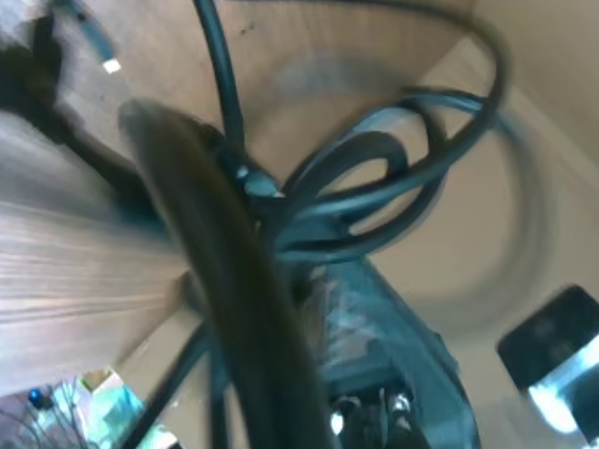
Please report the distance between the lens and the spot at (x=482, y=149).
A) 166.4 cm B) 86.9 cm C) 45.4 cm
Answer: B
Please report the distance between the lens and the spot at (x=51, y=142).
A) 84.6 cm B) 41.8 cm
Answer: B
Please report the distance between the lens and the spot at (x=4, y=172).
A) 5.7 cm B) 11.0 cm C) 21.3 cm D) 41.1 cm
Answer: D
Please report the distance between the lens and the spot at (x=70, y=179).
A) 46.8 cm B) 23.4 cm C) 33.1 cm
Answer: A
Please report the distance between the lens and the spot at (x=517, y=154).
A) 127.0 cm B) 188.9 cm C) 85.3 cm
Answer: C
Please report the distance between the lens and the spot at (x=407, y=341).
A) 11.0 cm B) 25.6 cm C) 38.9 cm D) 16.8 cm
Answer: D
